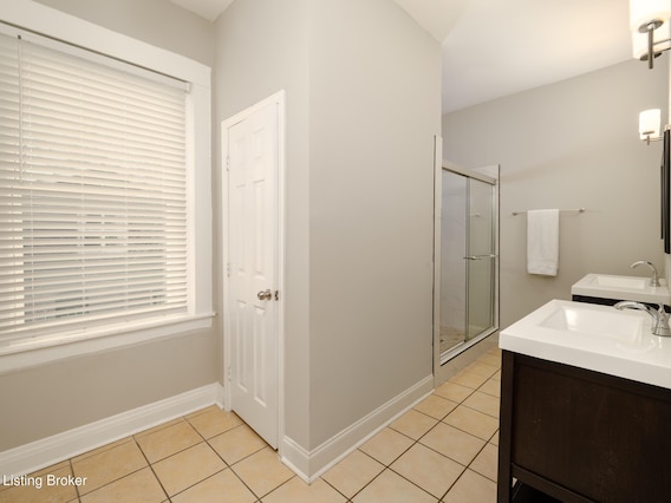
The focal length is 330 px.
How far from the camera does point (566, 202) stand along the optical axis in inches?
125

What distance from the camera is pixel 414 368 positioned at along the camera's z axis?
2.36 m

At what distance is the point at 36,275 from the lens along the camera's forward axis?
173 cm

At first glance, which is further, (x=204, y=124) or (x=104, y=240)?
(x=204, y=124)

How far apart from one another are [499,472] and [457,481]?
417 mm

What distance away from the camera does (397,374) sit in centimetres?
220

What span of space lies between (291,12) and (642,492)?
2.40 meters

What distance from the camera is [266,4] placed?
184 centimetres

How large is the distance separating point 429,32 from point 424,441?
281 cm

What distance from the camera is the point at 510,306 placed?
356 centimetres

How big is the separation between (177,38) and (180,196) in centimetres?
104

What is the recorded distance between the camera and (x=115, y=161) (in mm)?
1963

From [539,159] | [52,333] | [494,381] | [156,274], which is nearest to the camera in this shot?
[52,333]

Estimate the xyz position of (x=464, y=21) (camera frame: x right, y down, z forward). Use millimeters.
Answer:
(933, -1658, 2352)

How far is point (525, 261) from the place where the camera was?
3445mm

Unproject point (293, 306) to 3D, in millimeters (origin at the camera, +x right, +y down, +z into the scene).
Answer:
(-221, 290, 1711)

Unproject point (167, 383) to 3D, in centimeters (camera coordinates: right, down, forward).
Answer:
(-113, 88, 217)

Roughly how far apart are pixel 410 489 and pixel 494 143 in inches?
135

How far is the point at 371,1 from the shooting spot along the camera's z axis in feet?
6.28

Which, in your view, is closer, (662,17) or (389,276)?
(662,17)

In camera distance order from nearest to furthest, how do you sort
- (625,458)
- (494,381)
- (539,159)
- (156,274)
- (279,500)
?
1. (625,458)
2. (279,500)
3. (156,274)
4. (494,381)
5. (539,159)

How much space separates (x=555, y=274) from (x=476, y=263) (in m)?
0.72

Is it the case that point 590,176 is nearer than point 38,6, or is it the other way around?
point 38,6
